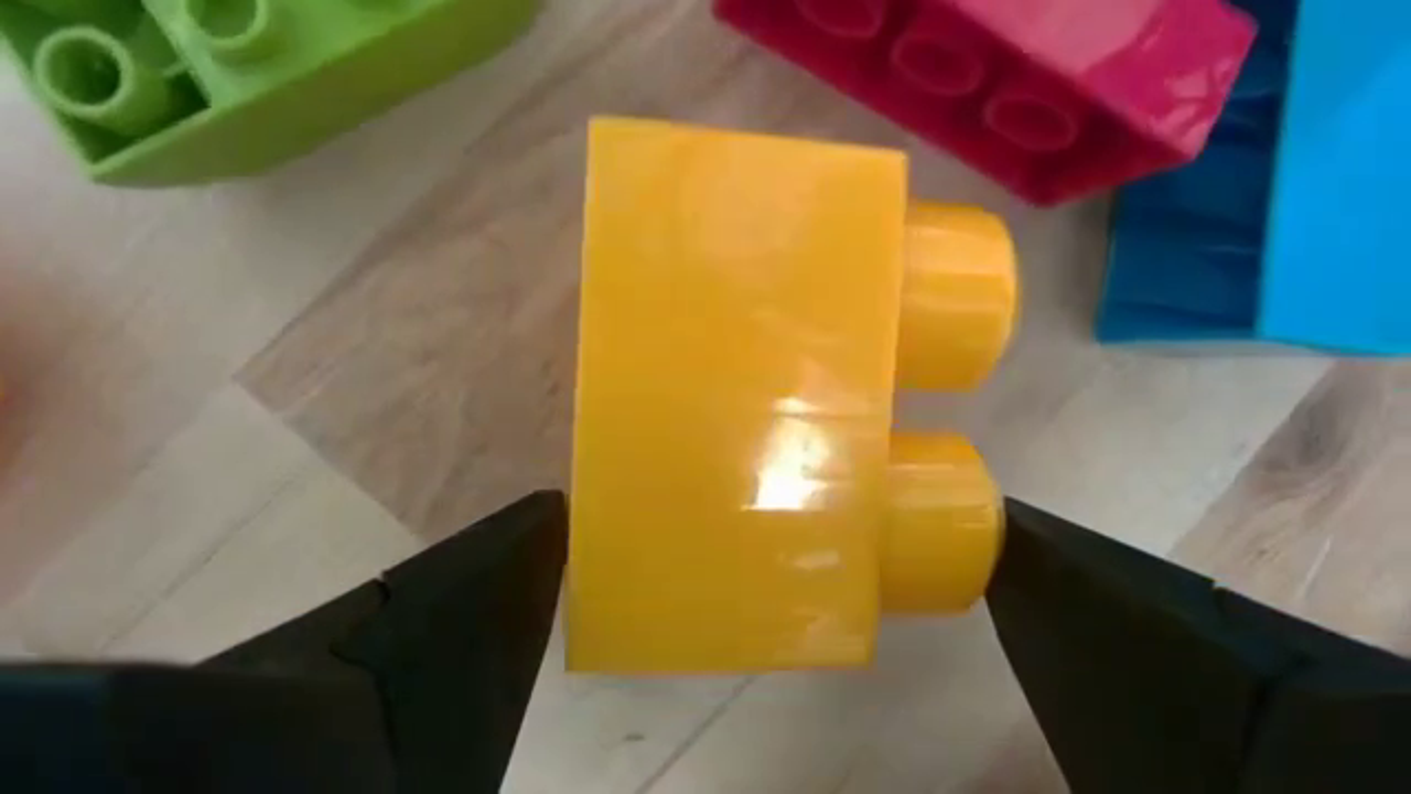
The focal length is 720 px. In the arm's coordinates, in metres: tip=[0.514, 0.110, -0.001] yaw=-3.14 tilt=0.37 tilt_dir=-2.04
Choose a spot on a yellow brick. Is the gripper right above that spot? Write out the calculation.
Yellow brick: at (761, 398)
Going straight down, the gripper lands at: (776, 520)
Error right in the picture: about -0.009 m
Error up in the picture: about 0.019 m
Picture right, in the arm's axes = (cos(yaw), sin(yaw)) = (cos(-3.14), sin(-3.14)) = (-1.000, -0.002)
Picture up, in the arm's axes = (-sin(yaw), cos(yaw)) = (0.002, -1.000)
Move = error right * picture right + error up * picture up = -0.009 * (-1.000, -0.002) + 0.019 * (0.002, -1.000) = (0.009, -0.019) m
Goal = tip + move = (0.514, 0.110) + (0.009, -0.019) = (0.523, 0.091) m
Length of the move = sqrt(0.009^2 + (-0.019)^2) = 0.021 m
Lined up (within 0.02 m)? 0.021 >= 0.02, so no
